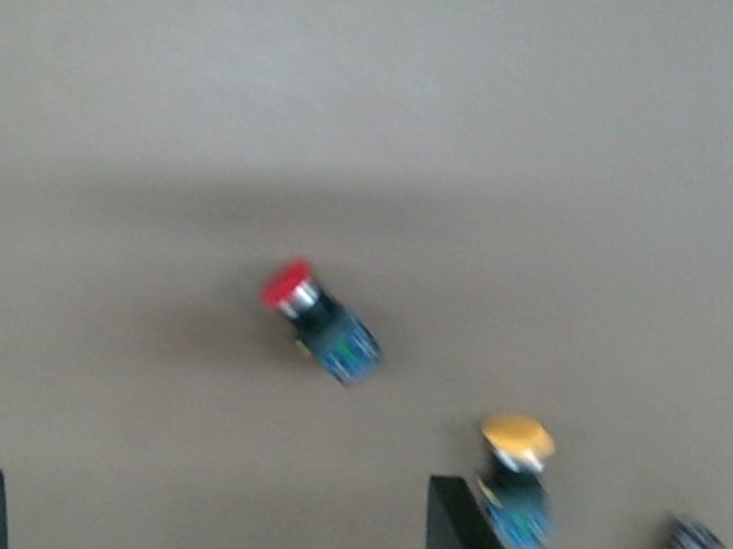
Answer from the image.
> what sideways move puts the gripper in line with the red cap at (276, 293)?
right 0.017 metres
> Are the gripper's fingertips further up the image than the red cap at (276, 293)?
no
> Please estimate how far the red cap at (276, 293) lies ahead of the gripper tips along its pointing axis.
0.289 metres
